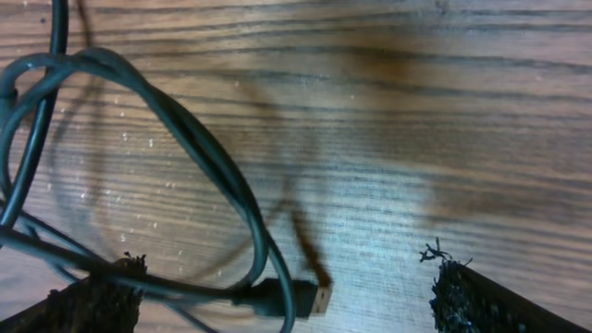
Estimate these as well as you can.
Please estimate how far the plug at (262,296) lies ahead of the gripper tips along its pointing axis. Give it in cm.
2.7 centimetres
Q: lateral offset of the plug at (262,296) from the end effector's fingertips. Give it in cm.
left: 1.4 centimetres
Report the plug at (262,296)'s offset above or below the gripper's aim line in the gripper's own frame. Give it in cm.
down: 4.0 centimetres
